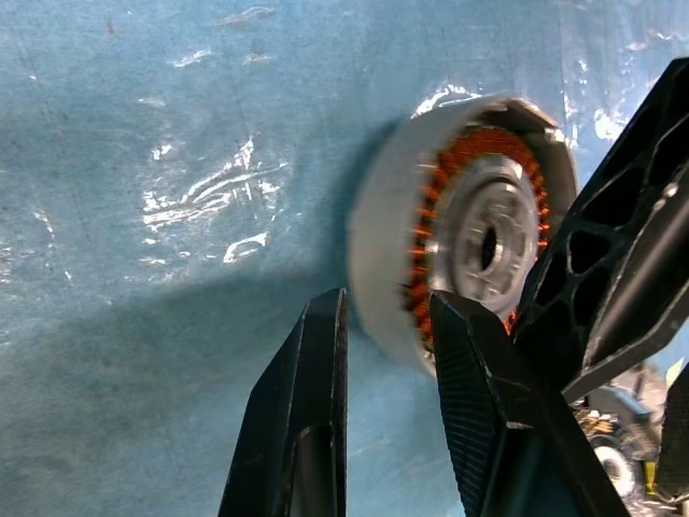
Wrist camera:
In this image, the depth of the point at (395, 112) is roughly 14.8 cm.
In this image, the depth of the point at (663, 41) is roughly 25.8 cm.
Subtracting the depth of the point at (130, 155) from that of the point at (561, 155) gives 5.1 cm.
Out of the point at (114, 214) and the point at (670, 203), closest to the camera is the point at (670, 203).
